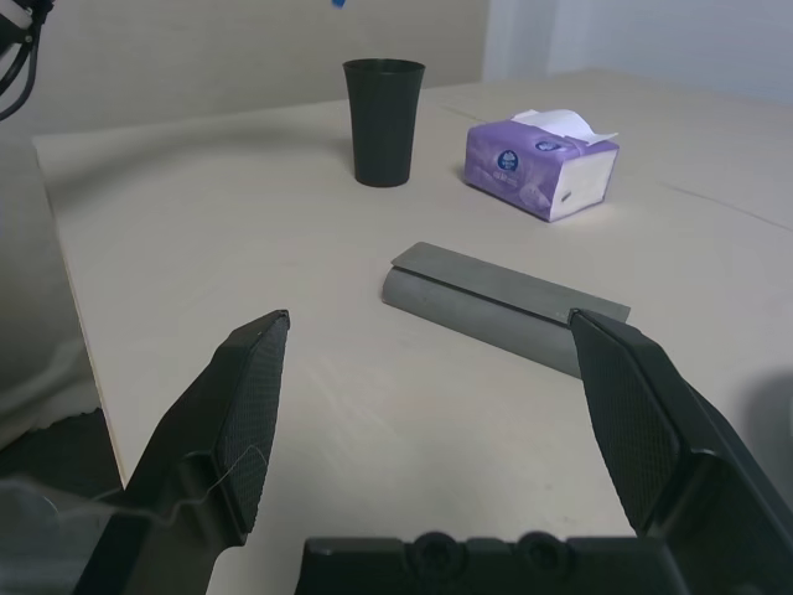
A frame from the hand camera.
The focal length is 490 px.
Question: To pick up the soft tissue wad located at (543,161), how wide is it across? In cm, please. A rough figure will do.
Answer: 15 centimetres

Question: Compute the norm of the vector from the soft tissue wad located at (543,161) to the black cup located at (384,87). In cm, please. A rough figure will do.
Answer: 17 centimetres

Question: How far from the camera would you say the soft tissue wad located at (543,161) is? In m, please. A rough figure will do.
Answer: 0.46 metres

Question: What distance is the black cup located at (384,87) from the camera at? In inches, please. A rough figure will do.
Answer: 18 inches

